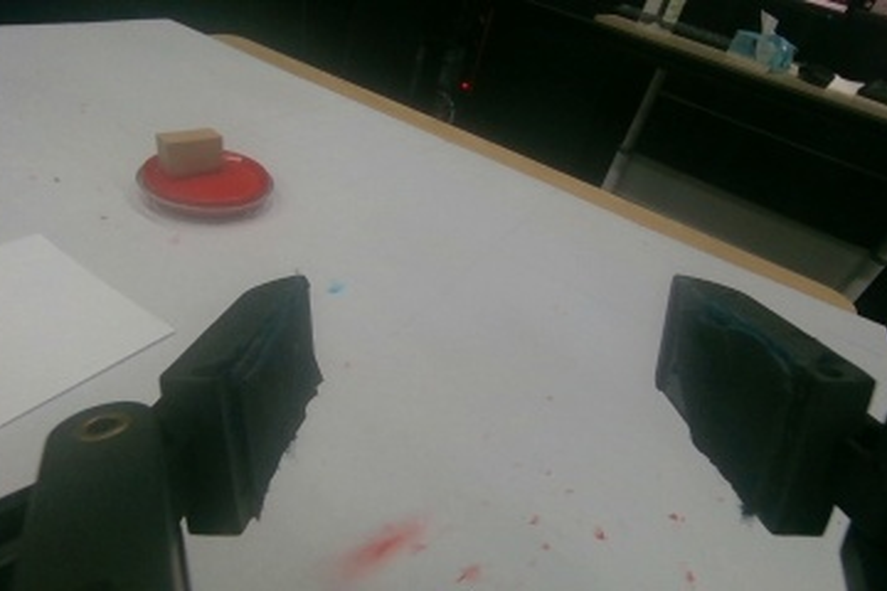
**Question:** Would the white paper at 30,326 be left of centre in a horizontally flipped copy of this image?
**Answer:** no

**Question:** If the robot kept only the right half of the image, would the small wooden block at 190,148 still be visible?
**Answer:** no

